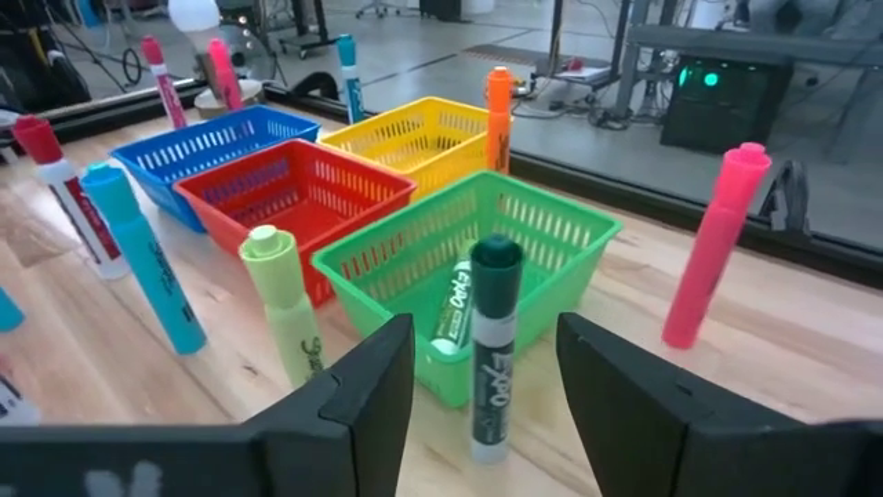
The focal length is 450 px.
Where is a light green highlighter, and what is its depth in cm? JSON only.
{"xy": [284, 307], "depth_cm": 16.3}
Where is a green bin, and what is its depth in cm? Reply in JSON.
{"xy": [553, 242], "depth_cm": 30.4}
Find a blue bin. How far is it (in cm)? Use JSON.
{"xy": [207, 138], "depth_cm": 44.7}
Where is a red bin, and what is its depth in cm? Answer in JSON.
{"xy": [298, 187], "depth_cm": 40.5}
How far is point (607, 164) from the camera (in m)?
2.401
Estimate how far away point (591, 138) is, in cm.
270.6
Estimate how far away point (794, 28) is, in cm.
241.6
